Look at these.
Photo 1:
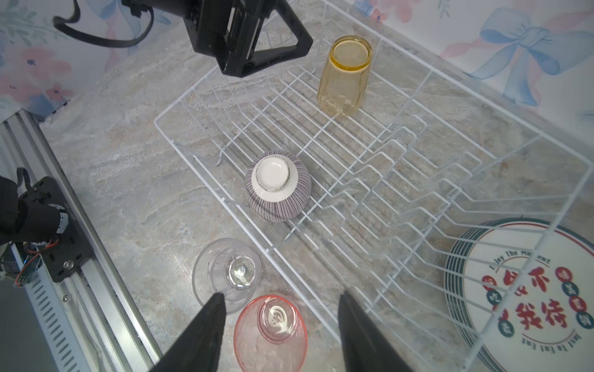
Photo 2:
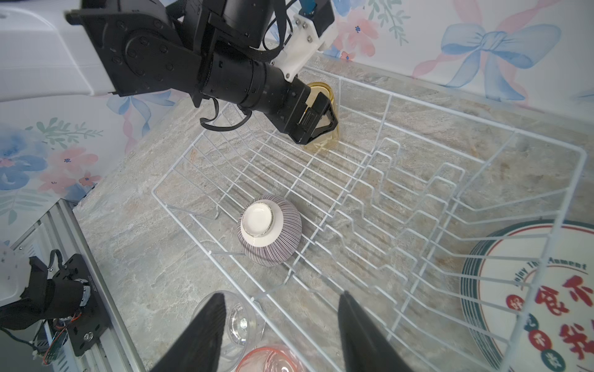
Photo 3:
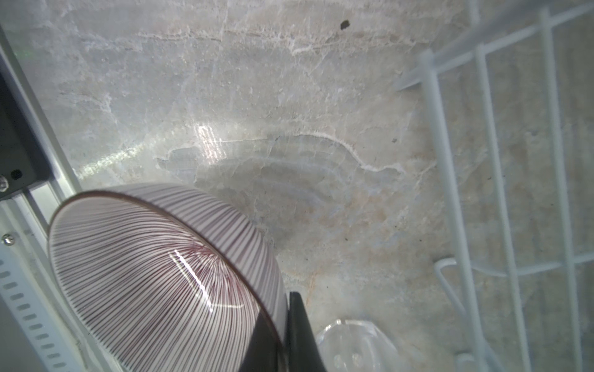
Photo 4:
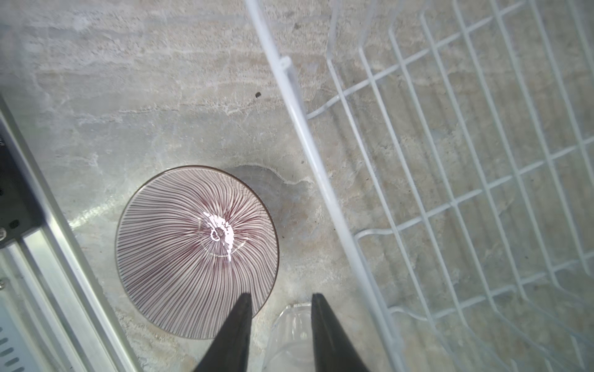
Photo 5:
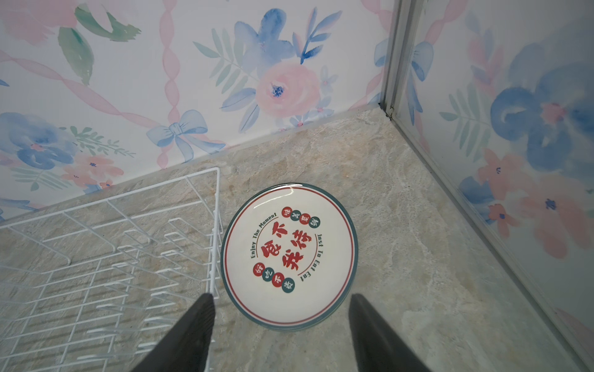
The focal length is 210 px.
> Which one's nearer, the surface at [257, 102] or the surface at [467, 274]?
surface at [467, 274]
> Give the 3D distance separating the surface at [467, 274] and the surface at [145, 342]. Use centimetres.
46.6
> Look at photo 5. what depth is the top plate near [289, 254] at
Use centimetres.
30.7
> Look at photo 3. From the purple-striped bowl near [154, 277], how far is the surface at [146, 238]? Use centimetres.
2.4
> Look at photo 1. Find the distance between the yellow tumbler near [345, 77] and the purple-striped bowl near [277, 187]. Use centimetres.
18.3
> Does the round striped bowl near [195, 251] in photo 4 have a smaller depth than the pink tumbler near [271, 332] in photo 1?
Yes.
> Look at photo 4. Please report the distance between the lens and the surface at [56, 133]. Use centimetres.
19.5
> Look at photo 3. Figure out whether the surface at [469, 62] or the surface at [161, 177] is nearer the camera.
surface at [469, 62]
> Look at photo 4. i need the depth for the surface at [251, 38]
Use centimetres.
18.3
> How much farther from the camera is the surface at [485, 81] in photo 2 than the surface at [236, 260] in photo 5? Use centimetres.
7.2
